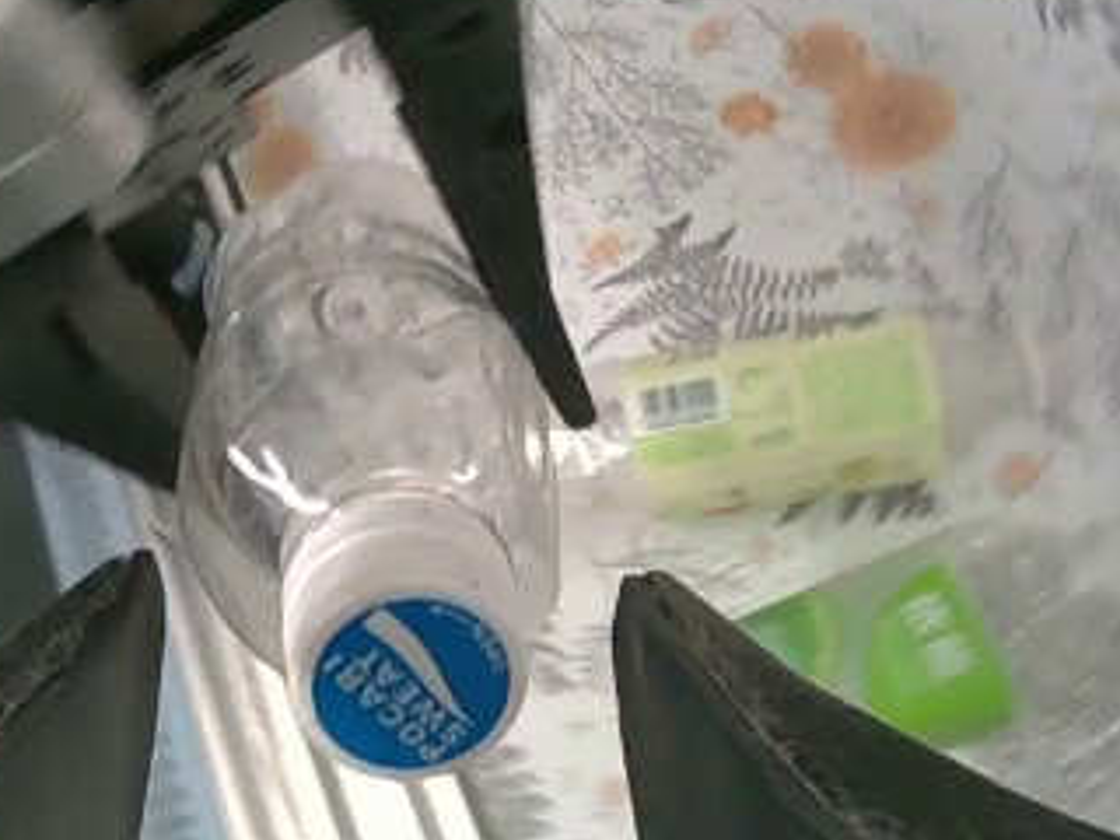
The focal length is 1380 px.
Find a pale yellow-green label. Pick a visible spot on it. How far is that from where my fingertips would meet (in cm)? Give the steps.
Where the fingertips would meet: at (386, 595), depth ≈ 14.9 cm
Pale yellow-green label: at (740, 425), depth ≈ 44.7 cm
Ahead = object depth - fingertip depth = 44.7 - 14.9 = 29.8 cm
Right of the fingertips ≈ 11.1 cm
Down from the fingertips ≈ -1.7 cm
Total distance = √(ahead² + right² + down²) = √(29.8² + 11.1² + (-1.7)²) = 31.8 cm
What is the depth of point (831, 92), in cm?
55.3
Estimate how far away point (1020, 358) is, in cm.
48.5
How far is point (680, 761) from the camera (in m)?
0.11
